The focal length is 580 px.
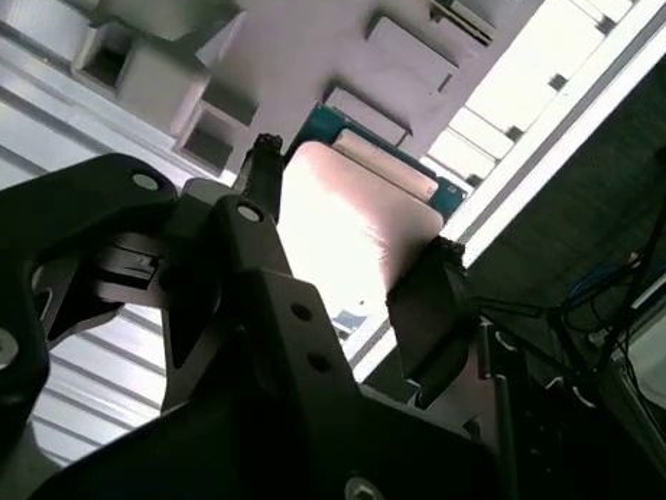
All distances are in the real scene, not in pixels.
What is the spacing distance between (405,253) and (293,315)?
0.232 feet

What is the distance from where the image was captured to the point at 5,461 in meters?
0.061

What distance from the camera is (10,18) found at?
34.1 cm

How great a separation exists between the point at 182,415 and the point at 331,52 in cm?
30.9

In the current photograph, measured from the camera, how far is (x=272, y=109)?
0.363 m

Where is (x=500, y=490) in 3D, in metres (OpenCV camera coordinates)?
(0.022, 0.032, 0.077)

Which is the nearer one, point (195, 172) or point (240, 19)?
point (240, 19)

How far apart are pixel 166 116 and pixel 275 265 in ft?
0.485

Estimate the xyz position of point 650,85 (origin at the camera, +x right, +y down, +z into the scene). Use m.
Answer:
(0.644, -0.333, 1.188)

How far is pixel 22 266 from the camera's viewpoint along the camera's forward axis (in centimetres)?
7.4

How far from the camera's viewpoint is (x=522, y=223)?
1344mm

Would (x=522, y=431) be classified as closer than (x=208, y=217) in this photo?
Yes

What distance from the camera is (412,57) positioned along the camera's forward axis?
1.105 feet

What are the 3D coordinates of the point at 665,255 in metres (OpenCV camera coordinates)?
(0.743, 0.012, 1.308)

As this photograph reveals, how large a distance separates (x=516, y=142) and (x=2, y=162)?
351 mm

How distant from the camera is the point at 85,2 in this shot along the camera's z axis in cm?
33.7

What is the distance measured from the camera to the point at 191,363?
0.313 feet

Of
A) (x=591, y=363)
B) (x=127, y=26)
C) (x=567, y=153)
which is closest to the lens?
(x=127, y=26)

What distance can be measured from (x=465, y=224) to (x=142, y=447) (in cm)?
36.9

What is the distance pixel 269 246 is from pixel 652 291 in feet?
4.090

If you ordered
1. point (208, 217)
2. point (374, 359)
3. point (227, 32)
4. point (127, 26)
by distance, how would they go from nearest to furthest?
point (208, 217) → point (227, 32) → point (127, 26) → point (374, 359)

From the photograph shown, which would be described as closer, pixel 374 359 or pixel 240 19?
pixel 240 19

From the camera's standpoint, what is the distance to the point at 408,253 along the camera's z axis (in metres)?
0.150
